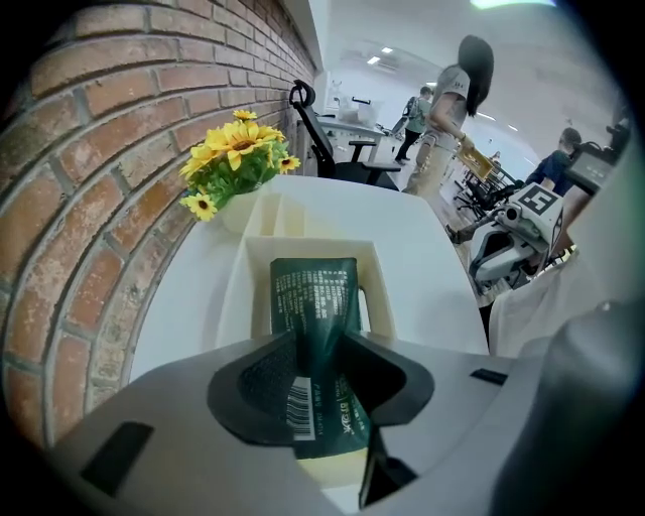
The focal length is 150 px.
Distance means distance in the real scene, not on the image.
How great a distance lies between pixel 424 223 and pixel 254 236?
40.2cm

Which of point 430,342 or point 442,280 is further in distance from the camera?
point 442,280

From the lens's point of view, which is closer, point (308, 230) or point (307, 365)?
point (307, 365)

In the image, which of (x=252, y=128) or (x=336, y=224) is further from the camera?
(x=336, y=224)

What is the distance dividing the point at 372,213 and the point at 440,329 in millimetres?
270

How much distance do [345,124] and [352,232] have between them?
1.451 meters

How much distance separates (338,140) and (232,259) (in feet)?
13.051

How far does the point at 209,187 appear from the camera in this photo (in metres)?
0.174

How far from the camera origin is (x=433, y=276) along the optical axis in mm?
251

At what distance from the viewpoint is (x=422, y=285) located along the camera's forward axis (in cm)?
23.7

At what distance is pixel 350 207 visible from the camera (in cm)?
33.5

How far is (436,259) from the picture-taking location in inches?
10.90

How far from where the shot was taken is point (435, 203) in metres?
2.037

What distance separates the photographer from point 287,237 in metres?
0.129

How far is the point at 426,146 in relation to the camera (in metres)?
0.670

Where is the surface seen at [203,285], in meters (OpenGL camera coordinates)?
(-0.180, -0.040, -0.198)

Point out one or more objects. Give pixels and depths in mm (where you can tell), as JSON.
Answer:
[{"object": "green tissue pack", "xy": [314, 288]}, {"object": "cream holder", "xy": [233, 298], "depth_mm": 99}]

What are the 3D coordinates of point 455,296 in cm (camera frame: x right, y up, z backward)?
(25.7, -7.1, -23.1)
